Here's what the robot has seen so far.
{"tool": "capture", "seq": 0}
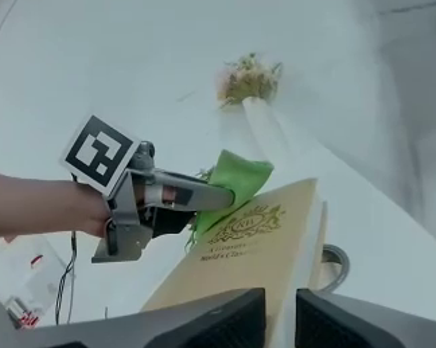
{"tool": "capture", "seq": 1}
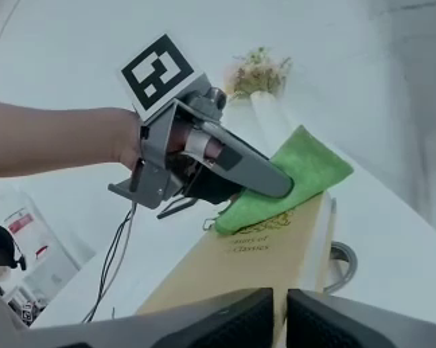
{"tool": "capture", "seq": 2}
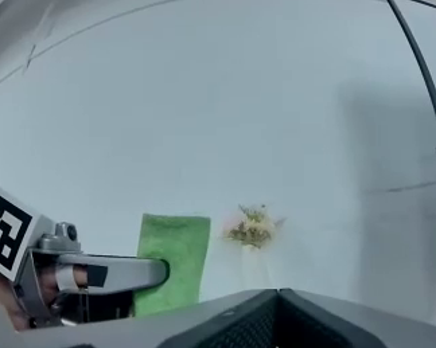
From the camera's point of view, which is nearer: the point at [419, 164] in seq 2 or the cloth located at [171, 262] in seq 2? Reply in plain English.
Should be the cloth located at [171, 262] in seq 2.
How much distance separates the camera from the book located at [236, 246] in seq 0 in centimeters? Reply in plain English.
Around 18.0 centimetres.
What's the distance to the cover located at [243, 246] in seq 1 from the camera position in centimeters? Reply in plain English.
17.4 centimetres.
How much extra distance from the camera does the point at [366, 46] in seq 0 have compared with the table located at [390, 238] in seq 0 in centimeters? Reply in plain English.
31.3 centimetres.
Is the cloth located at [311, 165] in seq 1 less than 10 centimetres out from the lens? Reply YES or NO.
NO.
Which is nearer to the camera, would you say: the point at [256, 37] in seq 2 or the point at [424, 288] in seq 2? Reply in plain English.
The point at [424, 288] in seq 2 sits closer.
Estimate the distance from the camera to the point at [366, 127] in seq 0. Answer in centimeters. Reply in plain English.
Depth: 51.3 centimetres.
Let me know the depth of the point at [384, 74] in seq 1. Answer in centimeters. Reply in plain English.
Depth: 44.2 centimetres.
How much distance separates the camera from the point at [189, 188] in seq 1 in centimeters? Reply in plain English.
About 24.0 centimetres from the camera.
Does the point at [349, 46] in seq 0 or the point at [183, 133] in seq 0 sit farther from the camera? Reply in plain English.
The point at [183, 133] in seq 0 is the more distant one.
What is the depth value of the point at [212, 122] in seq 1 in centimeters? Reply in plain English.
I'd estimate 18.0 centimetres.
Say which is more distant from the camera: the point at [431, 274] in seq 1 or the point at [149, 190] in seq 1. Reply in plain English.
The farther one is the point at [149, 190] in seq 1.
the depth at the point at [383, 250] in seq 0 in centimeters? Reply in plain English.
13.1 centimetres, roughly.
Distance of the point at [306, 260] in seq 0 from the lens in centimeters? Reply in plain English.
Roughly 13.1 centimetres from the viewpoint.
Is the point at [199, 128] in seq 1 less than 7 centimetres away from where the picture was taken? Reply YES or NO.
NO.
